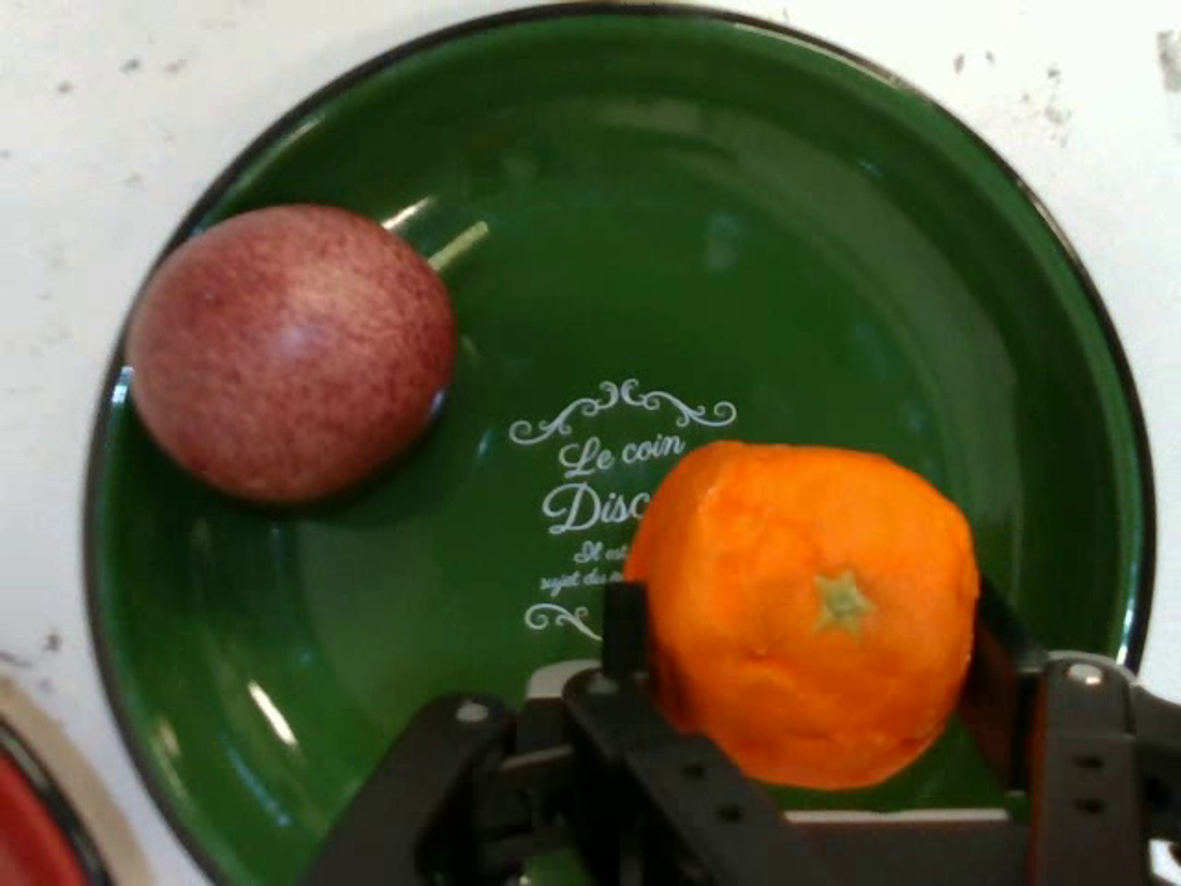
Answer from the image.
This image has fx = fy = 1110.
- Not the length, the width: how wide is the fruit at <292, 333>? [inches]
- 2.6 in
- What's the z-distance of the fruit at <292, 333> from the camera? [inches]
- 8.5 in
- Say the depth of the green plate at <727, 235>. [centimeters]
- 27.2 cm
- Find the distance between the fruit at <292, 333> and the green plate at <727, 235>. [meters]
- 0.111 m
